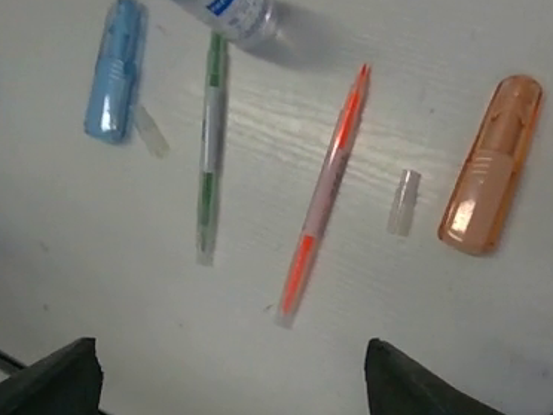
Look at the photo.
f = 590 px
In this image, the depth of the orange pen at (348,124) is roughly 30.6 centimetres.
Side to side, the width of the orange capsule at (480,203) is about 2.4 centimetres.
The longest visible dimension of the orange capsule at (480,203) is 8.5 centimetres.
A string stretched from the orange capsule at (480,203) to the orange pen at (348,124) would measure 8.0 centimetres.
